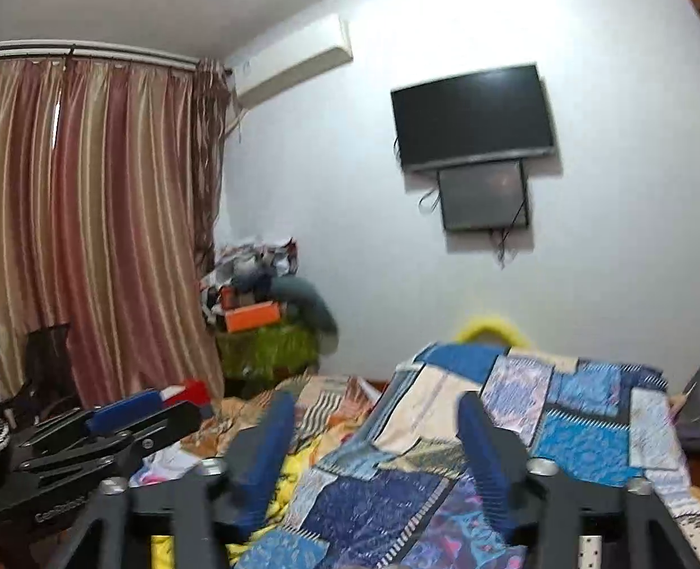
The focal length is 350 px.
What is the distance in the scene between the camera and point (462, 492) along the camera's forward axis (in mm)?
432

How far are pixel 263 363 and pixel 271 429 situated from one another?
1734mm

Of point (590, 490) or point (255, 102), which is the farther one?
point (255, 102)

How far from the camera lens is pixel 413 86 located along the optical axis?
4.870ft

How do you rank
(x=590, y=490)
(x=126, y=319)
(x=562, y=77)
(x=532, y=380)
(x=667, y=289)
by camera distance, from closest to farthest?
1. (x=590, y=490)
2. (x=532, y=380)
3. (x=667, y=289)
4. (x=562, y=77)
5. (x=126, y=319)

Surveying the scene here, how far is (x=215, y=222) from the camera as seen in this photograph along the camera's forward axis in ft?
7.524

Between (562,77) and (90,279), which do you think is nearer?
(562,77)

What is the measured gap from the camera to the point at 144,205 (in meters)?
1.771

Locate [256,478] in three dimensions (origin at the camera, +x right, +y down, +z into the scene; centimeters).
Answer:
(-2.2, 4.3, 6.9)

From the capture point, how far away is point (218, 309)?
6.081ft

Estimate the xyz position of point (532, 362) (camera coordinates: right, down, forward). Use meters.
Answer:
(0.495, 0.206, 0.843)

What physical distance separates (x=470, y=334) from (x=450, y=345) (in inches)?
26.47

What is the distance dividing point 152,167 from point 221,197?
2.018 feet

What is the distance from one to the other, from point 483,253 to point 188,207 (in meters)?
1.762

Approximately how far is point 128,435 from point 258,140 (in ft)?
7.614

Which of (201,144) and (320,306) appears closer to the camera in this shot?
(320,306)

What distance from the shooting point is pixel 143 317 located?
5.605ft

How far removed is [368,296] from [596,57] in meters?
1.728

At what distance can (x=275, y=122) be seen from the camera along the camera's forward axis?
205.3 cm

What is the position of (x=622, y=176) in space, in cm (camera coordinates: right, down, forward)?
(114.8, -49.5, 111.0)

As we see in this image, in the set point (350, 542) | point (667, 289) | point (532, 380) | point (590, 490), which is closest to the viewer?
point (590, 490)

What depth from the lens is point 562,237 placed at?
1.312m

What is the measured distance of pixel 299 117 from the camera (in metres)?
1.947
